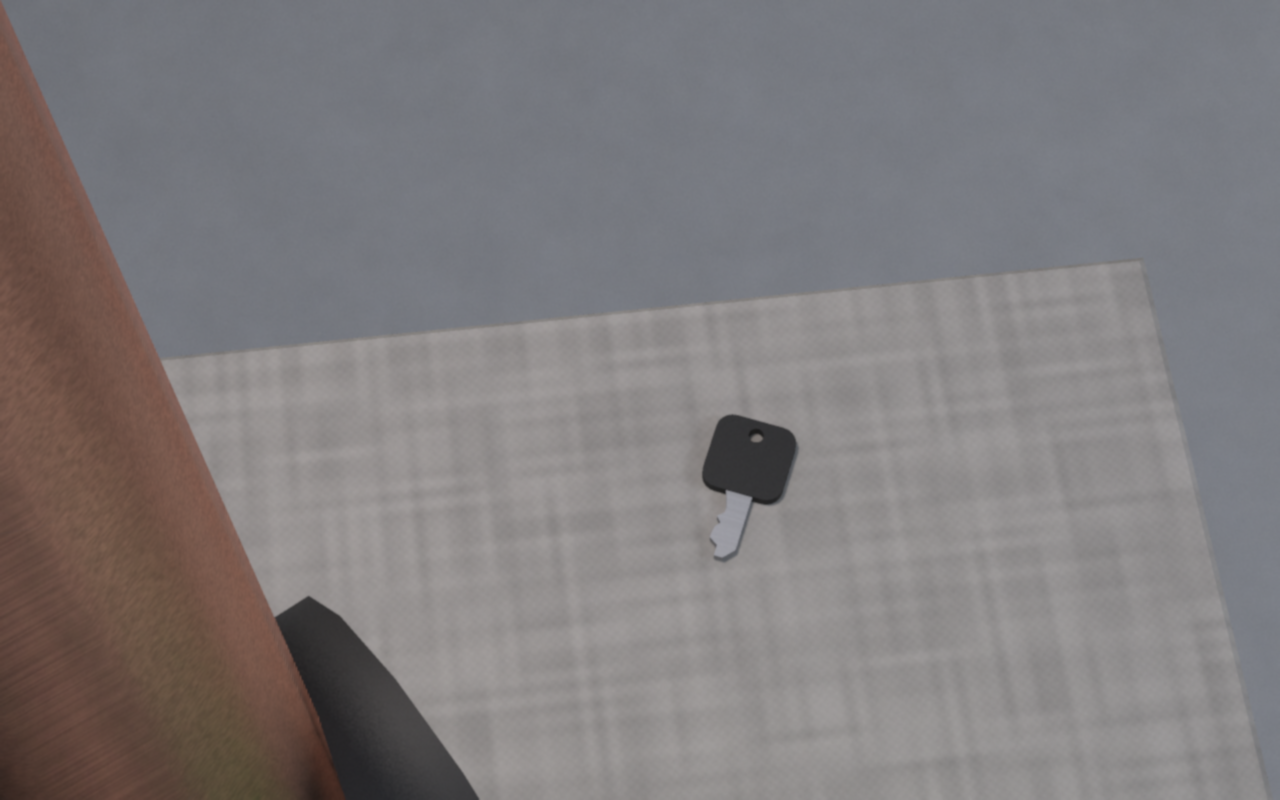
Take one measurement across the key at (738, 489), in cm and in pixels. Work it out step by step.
Physical size ~ 2.0 cm
Endpoints: (702, 478), (776, 501)
Size in the image = sqrt((776 - 702)**2 + (501 - 478)**2) = 77 px
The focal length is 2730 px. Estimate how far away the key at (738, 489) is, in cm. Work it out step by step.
Depth = focal length * physical size / size in the image = 2730 * 2.0 / 77 = 70.9 cm
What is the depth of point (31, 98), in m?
0.373
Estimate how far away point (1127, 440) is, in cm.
72.2
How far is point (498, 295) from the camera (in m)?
1.715
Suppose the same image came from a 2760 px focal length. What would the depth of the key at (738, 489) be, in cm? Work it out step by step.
Depth = focal length * physical size / size in the image = 2760 * 2.0 / 77 = 71.7 cm
